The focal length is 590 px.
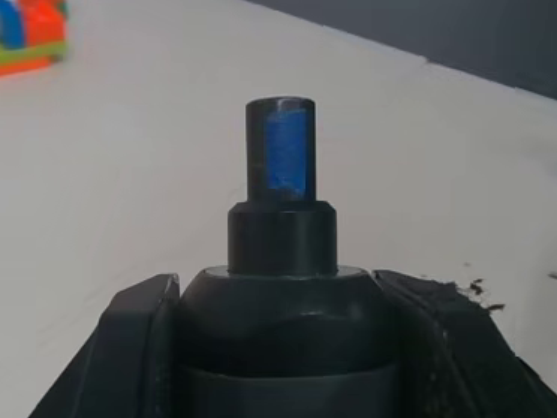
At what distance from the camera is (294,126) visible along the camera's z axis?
8.1 centimetres

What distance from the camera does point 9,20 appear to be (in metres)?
0.446

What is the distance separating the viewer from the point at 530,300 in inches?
12.15

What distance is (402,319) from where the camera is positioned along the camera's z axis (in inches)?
3.34

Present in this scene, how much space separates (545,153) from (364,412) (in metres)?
0.405

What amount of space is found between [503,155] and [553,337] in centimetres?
17.4

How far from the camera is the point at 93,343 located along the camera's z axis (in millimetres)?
73

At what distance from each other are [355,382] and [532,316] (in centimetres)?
25.0

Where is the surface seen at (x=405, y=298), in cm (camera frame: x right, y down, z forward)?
(1.8, 1.3, 8.5)

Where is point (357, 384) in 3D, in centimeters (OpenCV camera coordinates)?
(1.0, 2.3, 7.8)

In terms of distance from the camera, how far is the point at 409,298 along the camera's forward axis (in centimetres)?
8.5

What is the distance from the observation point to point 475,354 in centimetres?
7.1

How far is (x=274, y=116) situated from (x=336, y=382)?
3.6 centimetres

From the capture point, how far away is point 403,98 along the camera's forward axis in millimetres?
493

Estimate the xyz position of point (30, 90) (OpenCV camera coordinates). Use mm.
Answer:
(-189, -90, 439)

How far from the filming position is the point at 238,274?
8.5 centimetres
